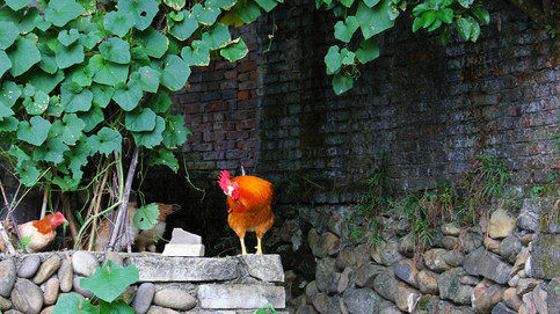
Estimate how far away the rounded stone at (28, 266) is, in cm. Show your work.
Opposite edges: (35, 254), (25, 278)
True size ≈ 11.4 cm
Apparent size = √((35 - 25)² + (278 - 254)²) = 26 px
Focal length ≈ 720 px
Distance from the camera = focal length × true size / apparent size = 720 × 11.4 / 26 = 315.7 cm
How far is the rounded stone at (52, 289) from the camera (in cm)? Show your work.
Opposite edges: (52, 277), (51, 305)
True size ≈ 12.1 cm
Apparent size = √((52 - 51)² + (305 - 277)²) = 28 px
Distance from the camera = focal length × true size / apparent size = 720 × 12.1 / 28 = 311.1 cm
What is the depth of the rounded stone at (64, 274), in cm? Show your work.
Opposite edges: (66, 256), (66, 292)
True size ≈ 16.1 cm
Apparent size = 292 - 256 = 36 px
Distance from the camera = focal length × true size / apparent size = 720 × 16.1 / 36 = 322.0 cm
